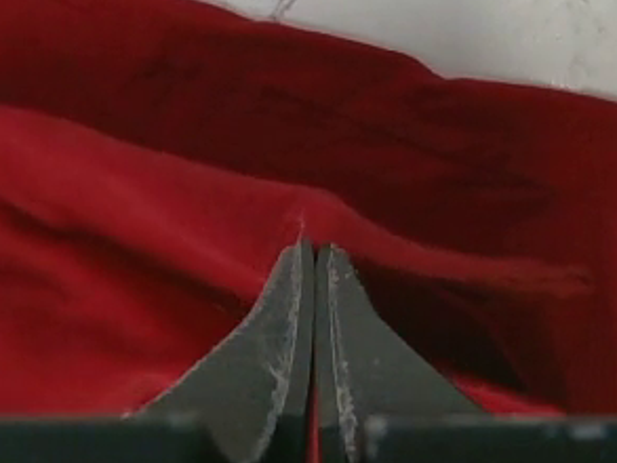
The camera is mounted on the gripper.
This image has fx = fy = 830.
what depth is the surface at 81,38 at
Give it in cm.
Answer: It's roughly 29.7 cm from the lens.
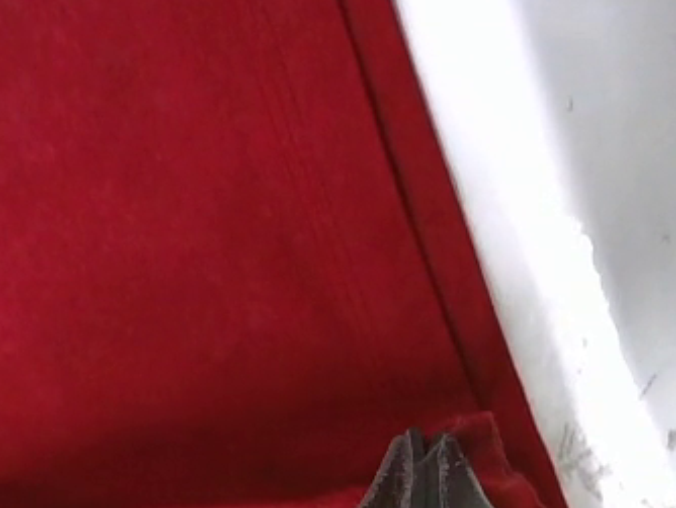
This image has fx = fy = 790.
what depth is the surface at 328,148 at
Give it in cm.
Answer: It's roughly 19.5 cm from the lens.
